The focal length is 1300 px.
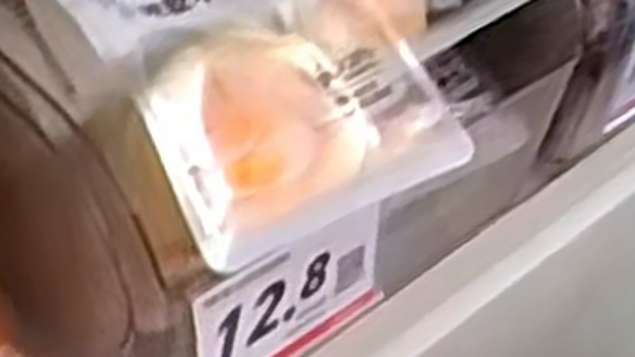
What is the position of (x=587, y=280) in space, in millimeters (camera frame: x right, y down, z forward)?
(211, 80, 1061)

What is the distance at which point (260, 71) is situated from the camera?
0.48 m

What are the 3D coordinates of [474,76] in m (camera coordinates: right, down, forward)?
(0.072, -0.047, 0.615)

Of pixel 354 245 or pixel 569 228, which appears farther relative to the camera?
pixel 569 228

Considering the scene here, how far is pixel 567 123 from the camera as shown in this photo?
655mm

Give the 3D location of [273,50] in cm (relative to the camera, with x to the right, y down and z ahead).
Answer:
(-1.7, -4.8, 48.9)

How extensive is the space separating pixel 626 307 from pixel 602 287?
0.03 meters

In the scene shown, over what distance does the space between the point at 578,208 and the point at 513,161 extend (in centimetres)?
15.9

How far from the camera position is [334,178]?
1.623 feet

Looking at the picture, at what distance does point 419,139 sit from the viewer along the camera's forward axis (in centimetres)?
50.2

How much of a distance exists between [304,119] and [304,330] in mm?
91

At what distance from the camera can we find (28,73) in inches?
19.60

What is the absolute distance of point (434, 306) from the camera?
756mm

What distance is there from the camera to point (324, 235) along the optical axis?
19.85 inches

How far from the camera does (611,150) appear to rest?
0.75 m

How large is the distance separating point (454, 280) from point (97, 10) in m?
0.34

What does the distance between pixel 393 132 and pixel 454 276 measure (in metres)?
0.26

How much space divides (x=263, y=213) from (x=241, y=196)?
1.2cm

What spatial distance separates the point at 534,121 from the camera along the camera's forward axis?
0.62 meters
